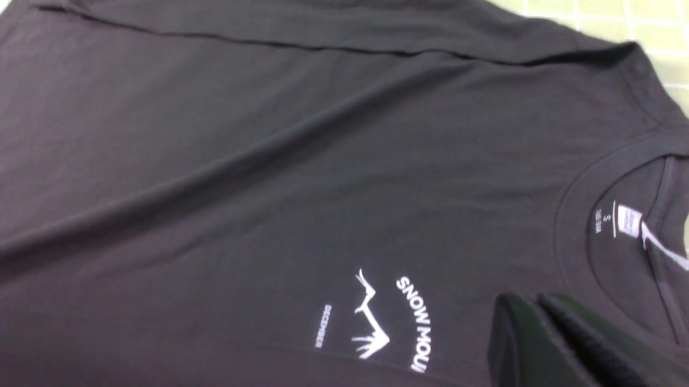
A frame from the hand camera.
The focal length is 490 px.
Operator: Who is nearer to the camera, the surface at [284, 371] or the surface at [343, 137]?
Robot: The surface at [284, 371], I think.
Operator: Who is nearer to the camera, the surface at [600, 130] or the surface at [22, 331]?
Robot: The surface at [22, 331], I think.
Operator: What depth does the camera see the surface at [597, 86] at (cm)?
Robot: I'd say 42.7 centimeters.
Operator: Tell me how far into the scene the surface at [428, 169] sits, measured from the camera. (in cm)
Robot: 39.4 centimeters from the camera.
Operator: Estimate the real-world distance between the surface at [600, 130] and the surface at [597, 86]. (in cm)
Robot: They're about 4.9 centimeters apart.
Operator: From where this photo was taken, how far away is the surface at [172, 228] (cm)?
Robot: Depth: 38.0 centimeters.
